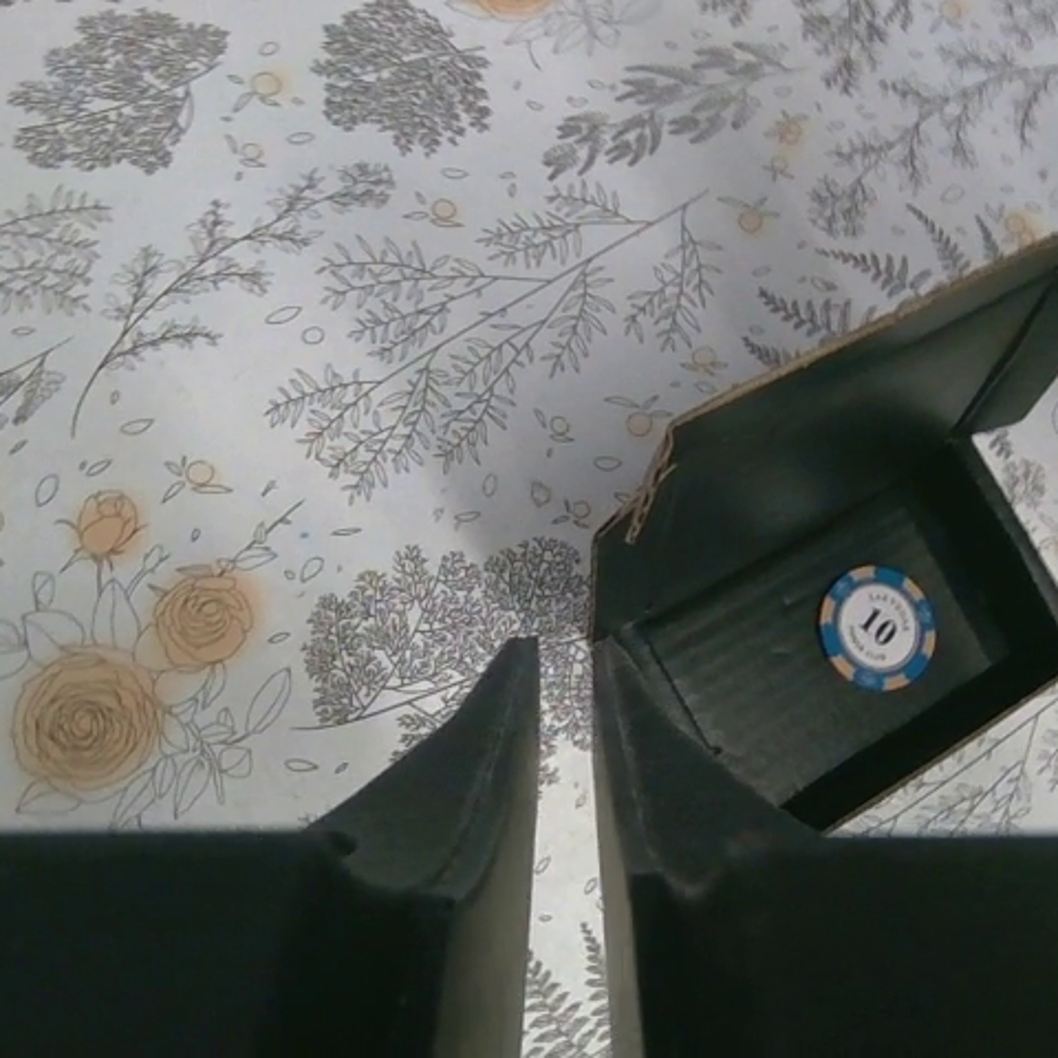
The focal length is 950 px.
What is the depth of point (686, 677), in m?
0.292
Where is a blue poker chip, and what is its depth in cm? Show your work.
Location: (873, 607)
Edge pixels: (834, 585), (923, 674)
Size in pixels = sqrt((923 - 834)^2 + (674 - 585)^2) = 126 px
Actual size: about 4.0 cm
Distance = focal length * actual size / size in pixels = 950 * 4.0 / 126 = 30.2 cm
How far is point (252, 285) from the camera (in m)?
0.296
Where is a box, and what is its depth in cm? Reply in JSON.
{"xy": [719, 527], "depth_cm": 24.1}
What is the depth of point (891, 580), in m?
0.307
